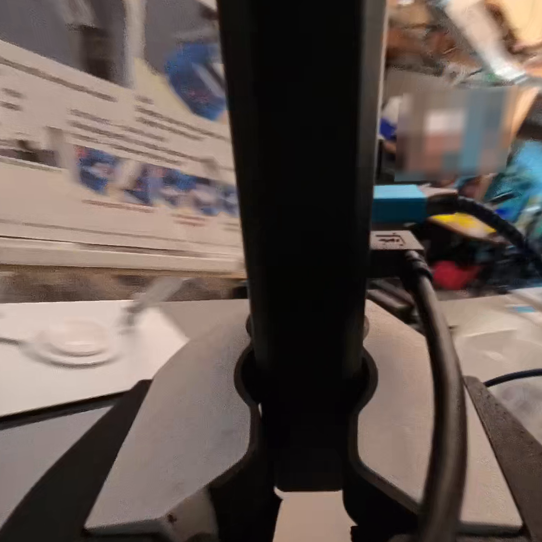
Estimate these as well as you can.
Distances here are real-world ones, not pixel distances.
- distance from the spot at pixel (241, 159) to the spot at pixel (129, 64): 28.7 cm
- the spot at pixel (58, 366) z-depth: 37.0 cm
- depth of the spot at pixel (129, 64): 31.2 cm
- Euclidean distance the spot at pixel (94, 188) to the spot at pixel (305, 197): 26.4 cm
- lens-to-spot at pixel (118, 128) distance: 30.8 cm
